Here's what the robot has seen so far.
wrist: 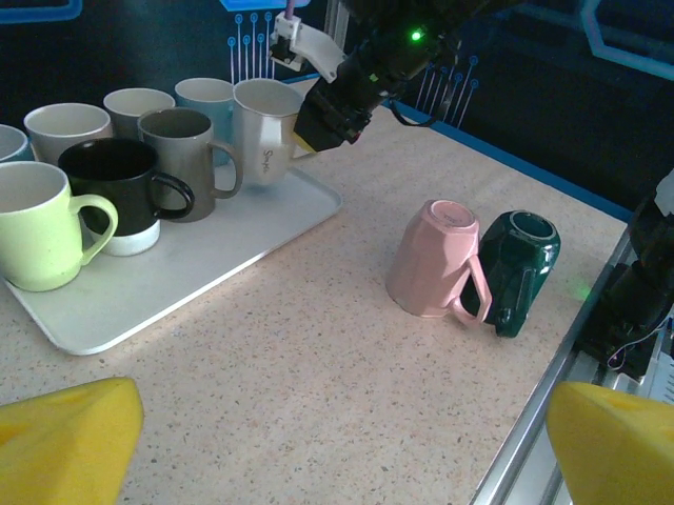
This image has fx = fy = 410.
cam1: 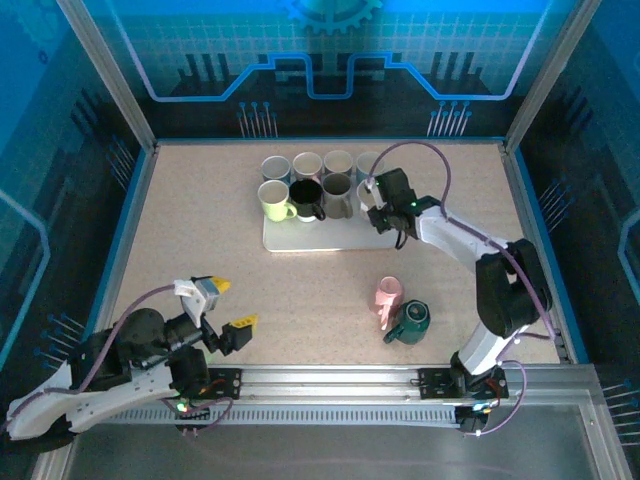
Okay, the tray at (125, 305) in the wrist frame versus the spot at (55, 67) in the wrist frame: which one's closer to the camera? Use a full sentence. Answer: Looking at the tray at (125, 305) in the wrist frame and the spot at (55, 67) in the wrist frame, the camera sits closer to the tray at (125, 305) in the wrist frame.
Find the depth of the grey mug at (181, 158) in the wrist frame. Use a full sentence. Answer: The distance between the lens and the grey mug at (181, 158) in the wrist frame is 441 mm.
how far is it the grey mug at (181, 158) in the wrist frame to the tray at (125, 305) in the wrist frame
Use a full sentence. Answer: The distance from the grey mug at (181, 158) in the wrist frame to the tray at (125, 305) in the wrist frame is 164 mm.
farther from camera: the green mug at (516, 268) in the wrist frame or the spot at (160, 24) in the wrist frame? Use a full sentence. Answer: Comparing how far the green mug at (516, 268) in the wrist frame and the spot at (160, 24) in the wrist frame are from the camera, the farther is the spot at (160, 24) in the wrist frame.
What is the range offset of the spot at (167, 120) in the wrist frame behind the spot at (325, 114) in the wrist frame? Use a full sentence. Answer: The depth of the spot at (167, 120) in the wrist frame exceeds that of the spot at (325, 114) in the wrist frame by 68 mm.
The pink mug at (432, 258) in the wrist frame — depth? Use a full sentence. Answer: The pink mug at (432, 258) in the wrist frame has a depth from the camera of 403 mm.
